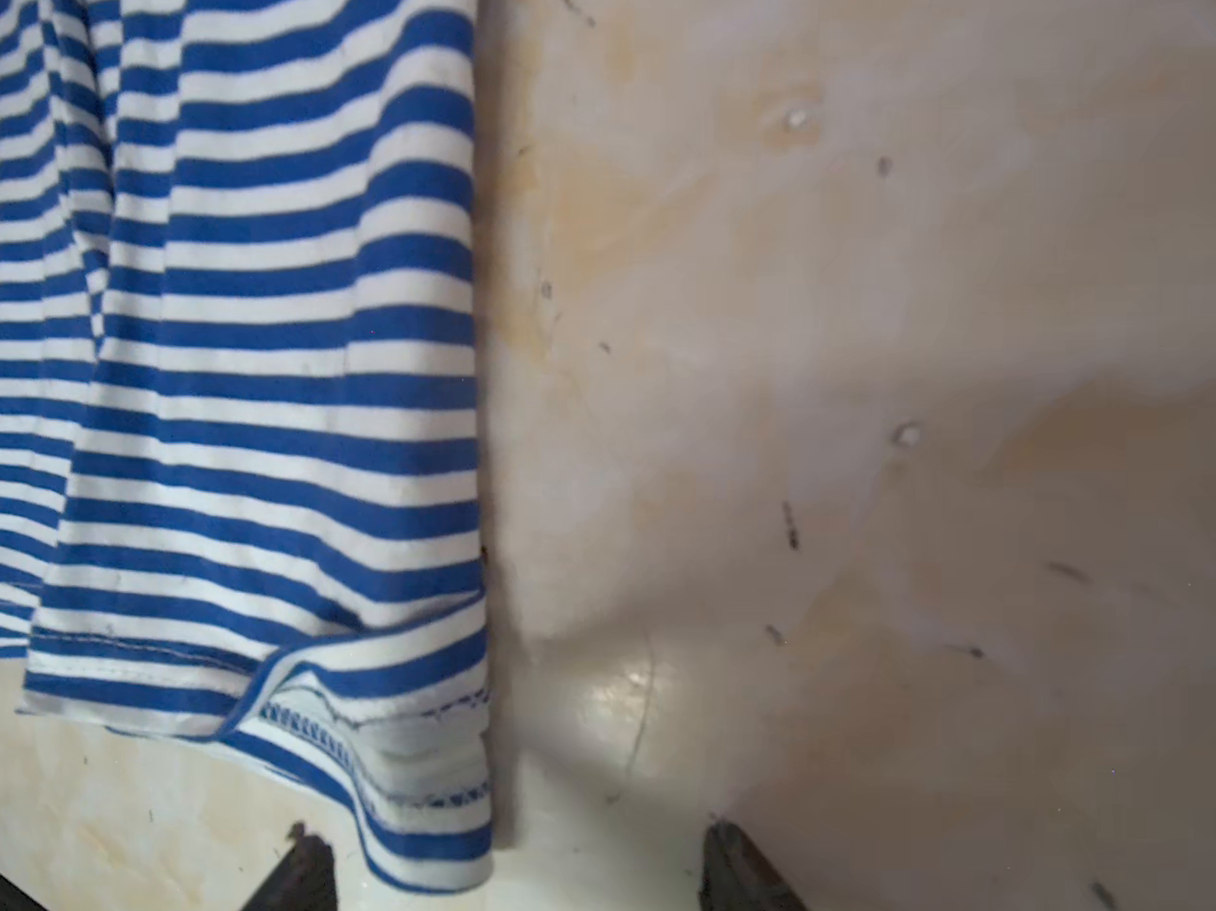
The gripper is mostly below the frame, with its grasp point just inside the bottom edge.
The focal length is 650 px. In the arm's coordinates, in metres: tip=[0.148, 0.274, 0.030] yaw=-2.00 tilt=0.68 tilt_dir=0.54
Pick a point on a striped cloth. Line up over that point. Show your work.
Striped cloth: pixel (192, 497)
Going straight down, the gripper lands at: (569, 809)
Error right in the picture ≈ -0.085 m
Error up in the picture ≈ 0.047 m
Picture right, in the arm's axes = (cos(yaw), sin(yaw)) = (cos(-2.00), sin(-2.00)) = (-0.416, -0.909)
Picture up, in the arm's axes = (-sin(yaw), cos(yaw)) = (0.909, -0.416)
Move = error right × picture right + error up × picture up = -0.085 × (-0.416, -0.909) + 0.047 × (0.909, -0.416) = (0.078, 0.058) m
New position = tip + move = (0.148, 0.274) + (0.078, 0.058) = (0.226, 0.332) m
Distance to move = √(0.078² + 0.058²) = 0.097 m
Lined up already (within 0.02 m)? 0.097 ≥ 0.02, so no
